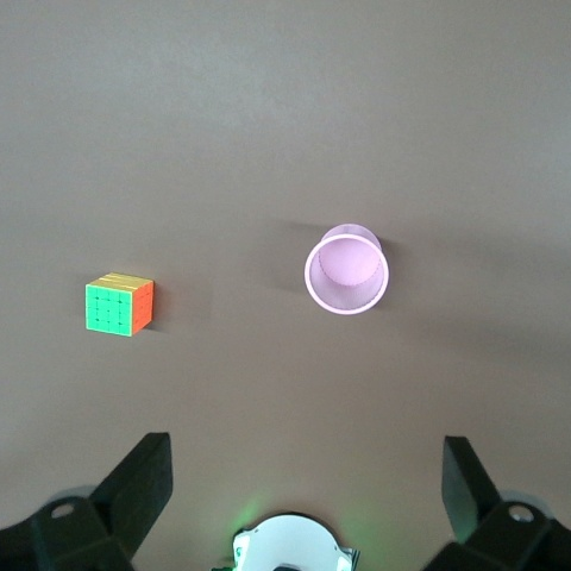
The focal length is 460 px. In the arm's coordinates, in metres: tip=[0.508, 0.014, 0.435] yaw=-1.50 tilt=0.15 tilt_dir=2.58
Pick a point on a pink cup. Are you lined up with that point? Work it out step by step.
Pink cup: at (346, 270)
Spot straight below the gripper: (358, 268)
Error right in the picture: about -0.016 m
Error up in the picture: about -0.003 m
Picture right, in the arm's axes = (cos(yaw), sin(yaw)) = (cos(-1.50), sin(-1.50)) = (0.071, -0.997)
Picture up, in the arm's axes = (-sin(yaw), cos(yaw)) = (0.997, 0.071)
Move = error right * picture right + error up * picture up = -0.016 * (0.071, -0.997) + (-0.003) * (0.997, 0.071) = (-0.004, 0.016) m
Target = tip + move = (0.508, 0.014) + (-0.004, 0.016) = (0.504, 0.030) m
Length of the move = sqrt((-0.004)^2 + 0.016^2) = 0.016 m
Lined up (within 0.02 m)? 0.016 < 0.02, so yes
